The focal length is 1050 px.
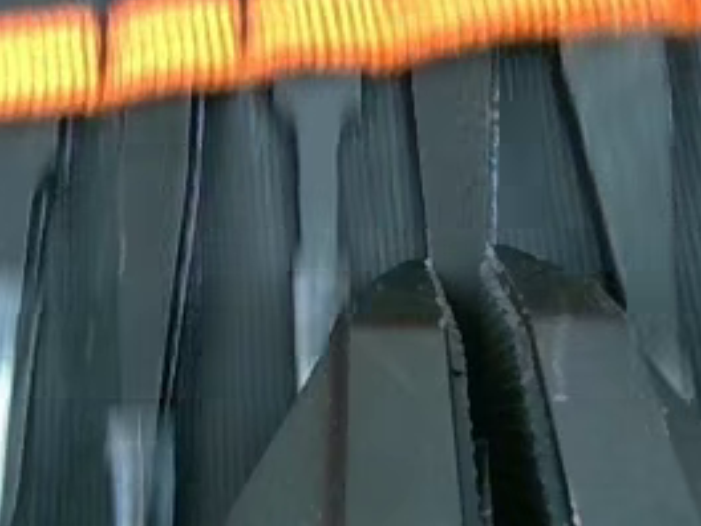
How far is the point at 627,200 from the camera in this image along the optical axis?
0.10 m

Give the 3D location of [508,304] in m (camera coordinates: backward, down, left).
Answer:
(-0.084, 0.003, -0.013)

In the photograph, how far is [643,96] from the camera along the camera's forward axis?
4.17 inches

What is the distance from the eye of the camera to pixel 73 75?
0.11 m

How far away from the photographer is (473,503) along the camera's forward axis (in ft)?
0.21

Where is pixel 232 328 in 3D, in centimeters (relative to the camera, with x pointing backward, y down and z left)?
(-10.8, 0.6, 1.2)

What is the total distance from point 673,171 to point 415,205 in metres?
0.03

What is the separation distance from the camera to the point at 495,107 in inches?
4.29

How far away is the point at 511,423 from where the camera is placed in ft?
0.24

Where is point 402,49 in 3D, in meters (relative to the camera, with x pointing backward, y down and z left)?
(-0.111, -0.023, -0.006)

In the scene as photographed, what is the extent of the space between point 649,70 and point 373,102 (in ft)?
0.10

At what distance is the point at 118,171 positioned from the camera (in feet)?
0.37

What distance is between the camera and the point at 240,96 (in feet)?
0.37

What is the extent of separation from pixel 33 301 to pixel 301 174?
0.102ft

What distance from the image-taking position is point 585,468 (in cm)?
6.6
